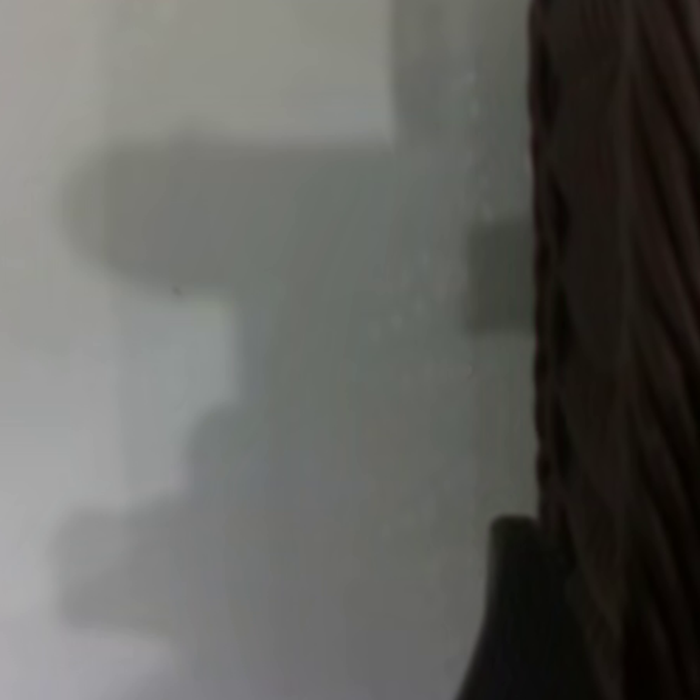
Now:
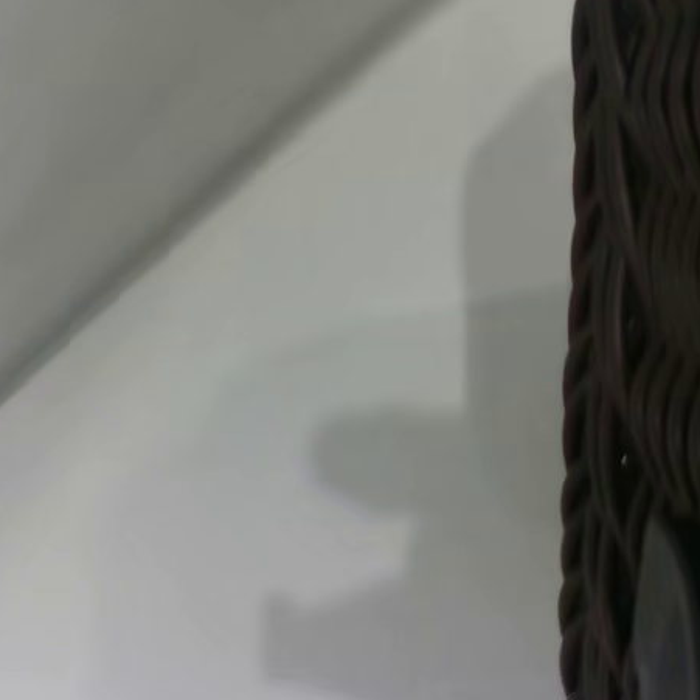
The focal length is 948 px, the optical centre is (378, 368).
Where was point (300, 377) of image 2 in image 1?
out of view
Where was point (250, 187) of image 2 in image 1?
out of view
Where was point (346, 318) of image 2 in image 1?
out of view
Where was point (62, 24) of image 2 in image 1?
out of view
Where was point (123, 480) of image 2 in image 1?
out of view
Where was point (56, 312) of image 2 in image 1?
out of view
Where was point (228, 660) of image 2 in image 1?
out of view
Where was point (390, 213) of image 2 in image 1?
out of view
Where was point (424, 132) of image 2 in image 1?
out of view
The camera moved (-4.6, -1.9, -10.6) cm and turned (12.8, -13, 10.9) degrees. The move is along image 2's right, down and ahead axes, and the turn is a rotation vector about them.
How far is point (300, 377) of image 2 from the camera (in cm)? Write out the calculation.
In image 1: out of view, so can't triangulate
Depth ~ 35.6 cm
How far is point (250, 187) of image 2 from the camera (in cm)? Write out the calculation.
In image 1: out of view, so can't triangulate
Depth ~ 37.6 cm
